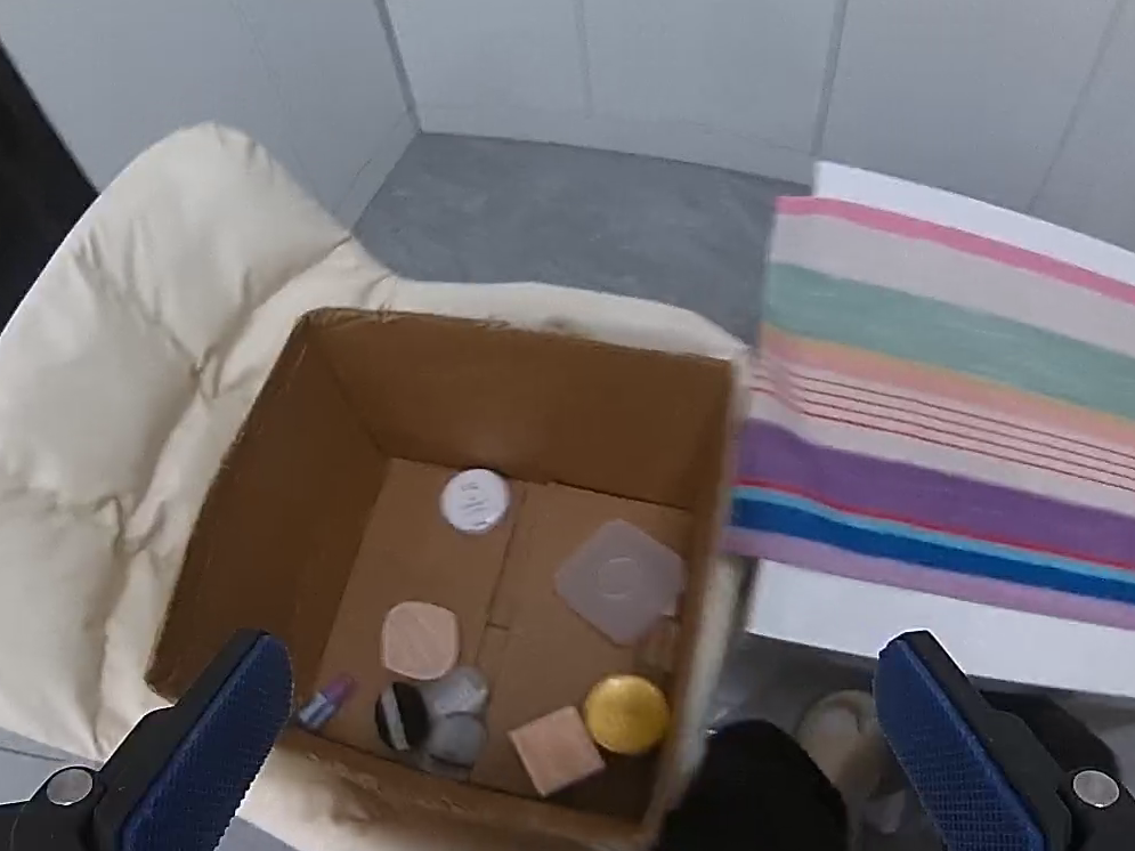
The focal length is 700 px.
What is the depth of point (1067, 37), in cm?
81.8
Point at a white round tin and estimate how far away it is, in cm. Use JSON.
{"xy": [473, 501], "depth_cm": 59.1}
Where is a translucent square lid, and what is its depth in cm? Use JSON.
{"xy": [618, 578], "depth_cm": 53.4}
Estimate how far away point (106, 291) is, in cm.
44.4
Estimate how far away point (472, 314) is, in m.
0.58
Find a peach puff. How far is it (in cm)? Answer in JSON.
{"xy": [421, 640], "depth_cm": 53.3}
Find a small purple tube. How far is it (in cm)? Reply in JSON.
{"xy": [325, 702], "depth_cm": 52.1}
